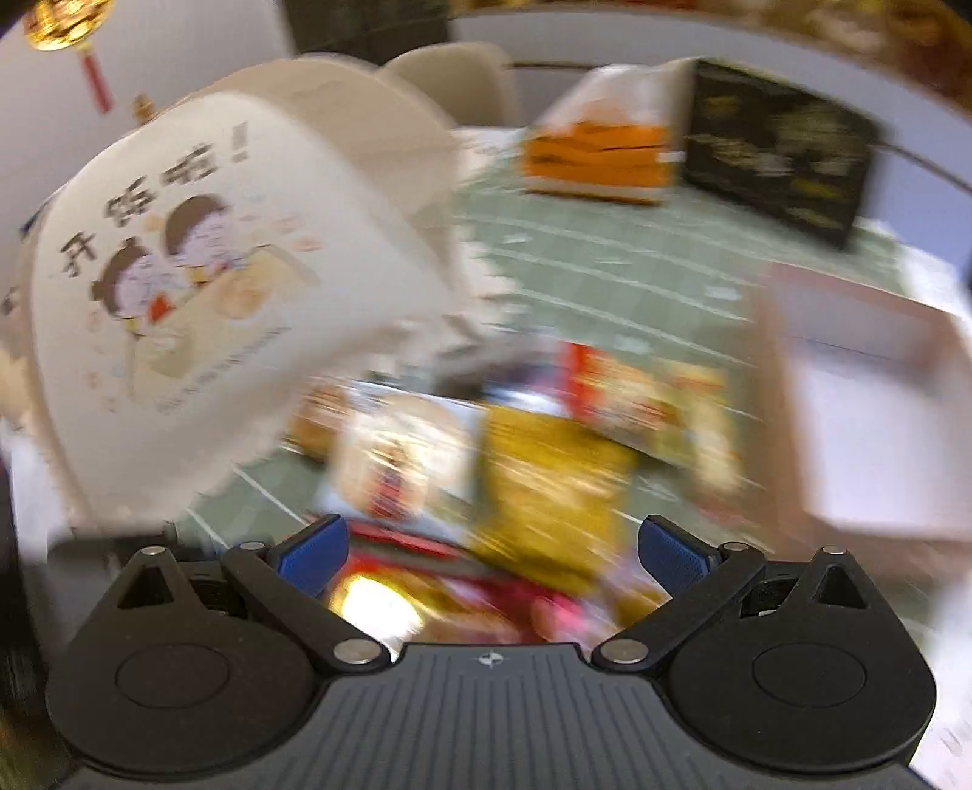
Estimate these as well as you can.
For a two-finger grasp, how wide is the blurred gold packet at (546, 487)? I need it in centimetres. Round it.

Close to 8 cm.

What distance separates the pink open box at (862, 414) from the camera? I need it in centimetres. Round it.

The pink open box at (862, 414) sits about 25 cm away.

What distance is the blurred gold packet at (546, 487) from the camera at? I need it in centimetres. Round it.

Roughly 23 cm.

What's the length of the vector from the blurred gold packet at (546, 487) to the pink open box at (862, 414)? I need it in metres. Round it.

Roughly 0.24 m in a straight line.

